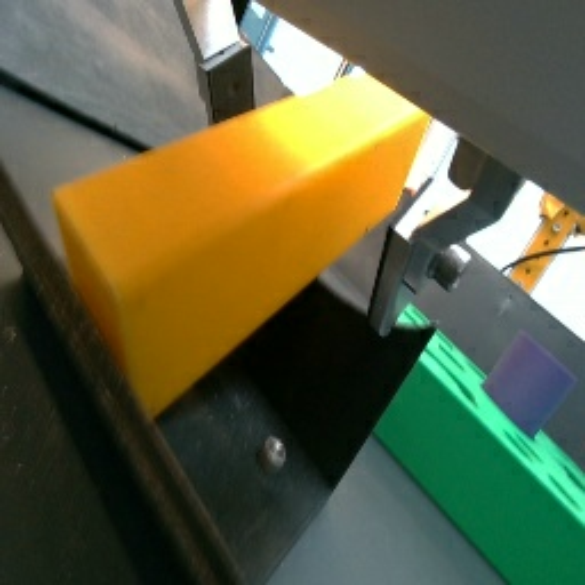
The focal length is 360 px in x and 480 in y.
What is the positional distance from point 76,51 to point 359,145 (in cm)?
27.8

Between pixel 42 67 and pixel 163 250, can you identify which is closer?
pixel 163 250

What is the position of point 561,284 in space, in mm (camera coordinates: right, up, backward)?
(1076, 23, -1380)

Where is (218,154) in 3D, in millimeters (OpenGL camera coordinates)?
(-20, 30, -103)

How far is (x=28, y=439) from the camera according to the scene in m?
0.094

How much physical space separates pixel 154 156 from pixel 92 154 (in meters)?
0.203

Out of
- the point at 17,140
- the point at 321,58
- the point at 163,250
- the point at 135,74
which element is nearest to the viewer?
the point at 163,250

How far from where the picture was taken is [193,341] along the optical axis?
0.104 m

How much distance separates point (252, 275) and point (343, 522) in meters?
0.098

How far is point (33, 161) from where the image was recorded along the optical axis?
0.650 feet

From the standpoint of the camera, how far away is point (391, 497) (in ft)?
0.647

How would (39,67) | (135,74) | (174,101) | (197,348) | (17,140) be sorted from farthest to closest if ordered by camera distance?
(174,101), (135,74), (39,67), (17,140), (197,348)

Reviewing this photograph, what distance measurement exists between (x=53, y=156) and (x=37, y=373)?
15.1cm

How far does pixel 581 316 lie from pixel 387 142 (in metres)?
1.624

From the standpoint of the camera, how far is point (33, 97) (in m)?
0.260

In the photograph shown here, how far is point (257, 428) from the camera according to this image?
148mm

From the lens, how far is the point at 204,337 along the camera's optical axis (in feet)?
0.353

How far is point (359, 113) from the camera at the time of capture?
0.136 meters

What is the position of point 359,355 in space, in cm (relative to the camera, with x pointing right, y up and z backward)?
(3.0, -1.9, -14.7)

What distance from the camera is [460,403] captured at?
217mm

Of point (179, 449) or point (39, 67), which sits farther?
point (39, 67)

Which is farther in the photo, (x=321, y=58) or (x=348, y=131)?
(x=321, y=58)

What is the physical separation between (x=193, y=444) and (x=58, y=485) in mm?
40
